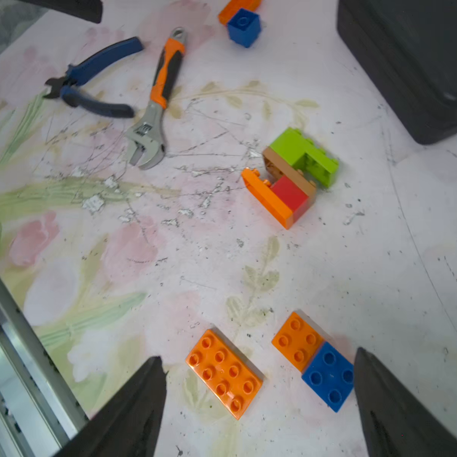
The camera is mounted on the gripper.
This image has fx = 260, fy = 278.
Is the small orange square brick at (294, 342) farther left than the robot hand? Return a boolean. false
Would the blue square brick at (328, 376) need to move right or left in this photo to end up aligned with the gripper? left
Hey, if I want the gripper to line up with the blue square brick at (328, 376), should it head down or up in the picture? down
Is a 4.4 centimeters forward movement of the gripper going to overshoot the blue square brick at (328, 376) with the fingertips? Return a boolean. false
